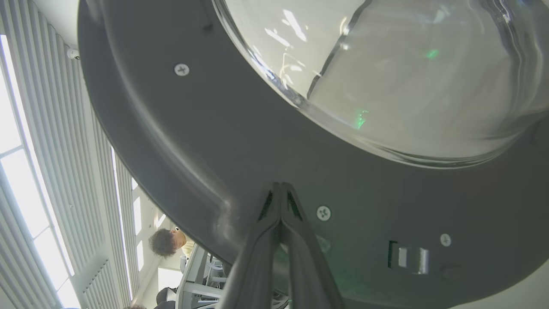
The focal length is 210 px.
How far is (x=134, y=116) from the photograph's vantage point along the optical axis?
0.311 feet

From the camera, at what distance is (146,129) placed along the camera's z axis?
9.5 cm

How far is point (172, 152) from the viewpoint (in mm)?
96
